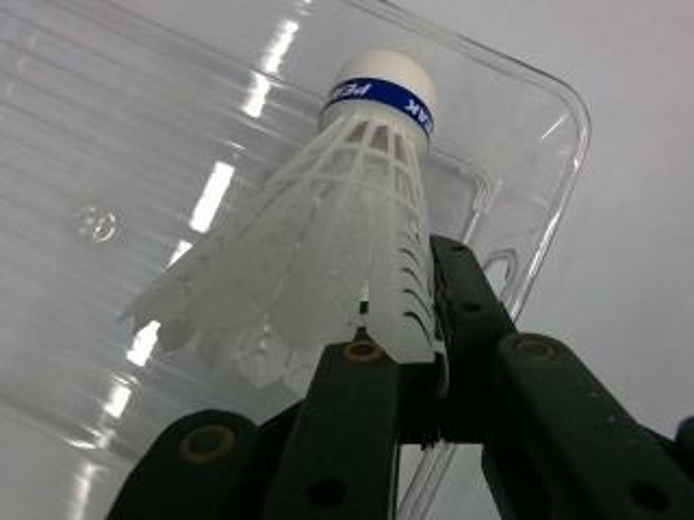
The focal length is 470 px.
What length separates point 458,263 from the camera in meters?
0.104

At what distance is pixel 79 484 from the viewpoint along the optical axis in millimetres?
176

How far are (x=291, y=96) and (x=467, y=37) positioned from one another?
0.069 meters

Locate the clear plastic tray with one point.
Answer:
(48,196)

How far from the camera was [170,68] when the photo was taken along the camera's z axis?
17.8 cm

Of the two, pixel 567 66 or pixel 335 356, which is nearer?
pixel 335 356

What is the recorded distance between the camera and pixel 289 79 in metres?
0.175

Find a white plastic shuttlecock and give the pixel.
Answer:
(337, 250)

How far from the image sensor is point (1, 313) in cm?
17.8

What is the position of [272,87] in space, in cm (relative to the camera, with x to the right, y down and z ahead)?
(-2.7, -6.4, 17.6)

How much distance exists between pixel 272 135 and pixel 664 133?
14.7 centimetres

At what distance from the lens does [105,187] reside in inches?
6.97

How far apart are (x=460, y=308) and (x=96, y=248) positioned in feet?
0.476

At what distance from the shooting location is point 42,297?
177 millimetres

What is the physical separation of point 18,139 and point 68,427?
0.351ft

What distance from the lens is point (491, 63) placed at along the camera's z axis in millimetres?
172

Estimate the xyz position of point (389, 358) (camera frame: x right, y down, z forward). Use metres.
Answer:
(0.007, 0.016, 0.075)

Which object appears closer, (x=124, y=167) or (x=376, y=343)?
(x=376, y=343)
